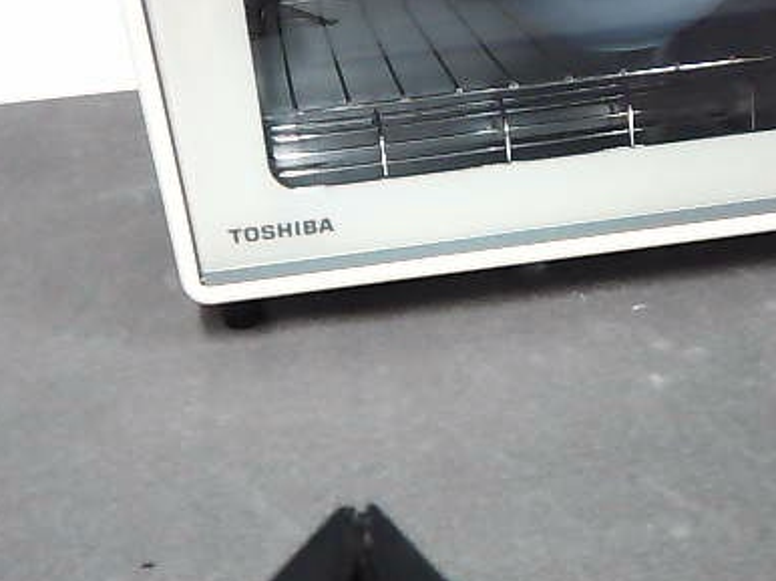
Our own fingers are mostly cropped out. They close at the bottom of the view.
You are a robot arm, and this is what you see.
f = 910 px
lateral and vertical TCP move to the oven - right: 7.0 centimeters, up: 4.0 centimeters
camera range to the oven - 34.6 centimeters
